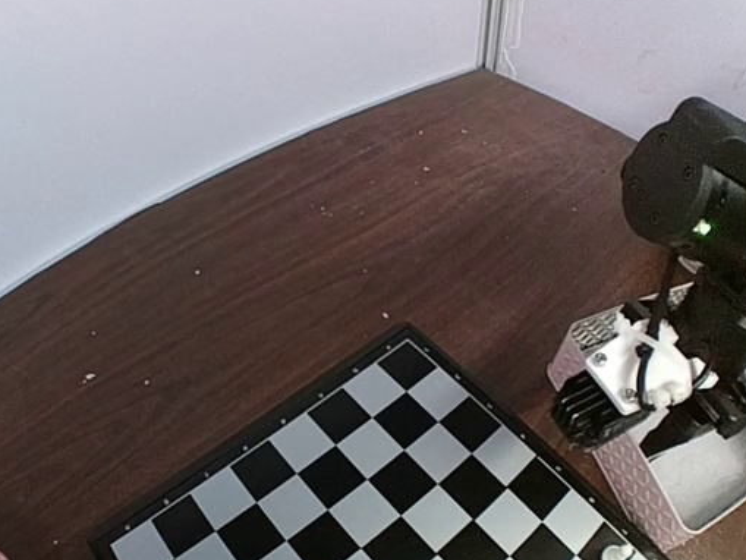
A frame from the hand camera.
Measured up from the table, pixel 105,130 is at 3.9 in.
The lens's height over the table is 12.1 in.
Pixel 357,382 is 0.7 in above the table.
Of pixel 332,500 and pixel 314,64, pixel 314,64 is higher.
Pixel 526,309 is 0.0 in above the table.
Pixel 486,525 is 0.6 in above the table.
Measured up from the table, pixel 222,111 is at 2.3 in.
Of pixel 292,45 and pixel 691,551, pixel 691,551 is lower.
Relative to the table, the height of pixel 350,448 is 0.7 in.
